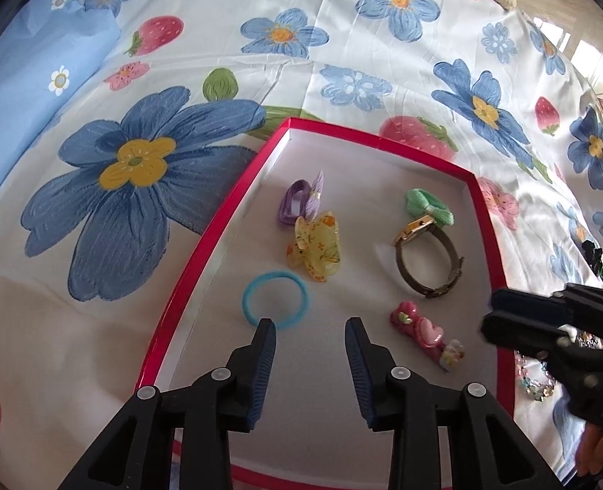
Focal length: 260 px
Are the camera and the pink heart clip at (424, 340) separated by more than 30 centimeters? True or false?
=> false
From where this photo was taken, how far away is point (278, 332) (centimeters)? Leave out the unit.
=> 14.7
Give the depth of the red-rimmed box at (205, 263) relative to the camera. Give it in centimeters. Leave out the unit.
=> 15.2
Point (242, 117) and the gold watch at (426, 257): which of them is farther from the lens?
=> point (242, 117)
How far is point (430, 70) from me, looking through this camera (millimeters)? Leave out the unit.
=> 375
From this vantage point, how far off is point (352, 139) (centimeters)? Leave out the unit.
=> 24.8
